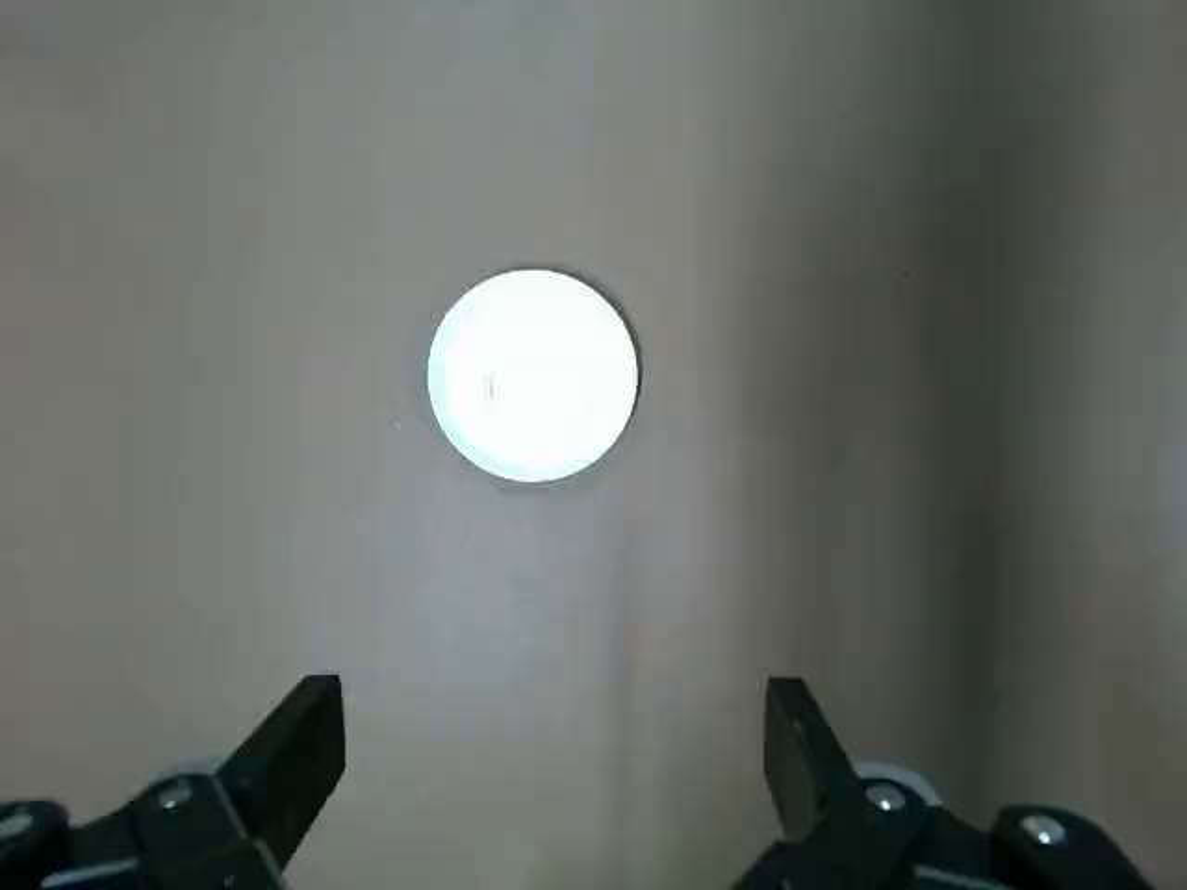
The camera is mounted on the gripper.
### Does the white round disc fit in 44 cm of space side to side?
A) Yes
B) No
A

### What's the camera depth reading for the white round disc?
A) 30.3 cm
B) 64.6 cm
B

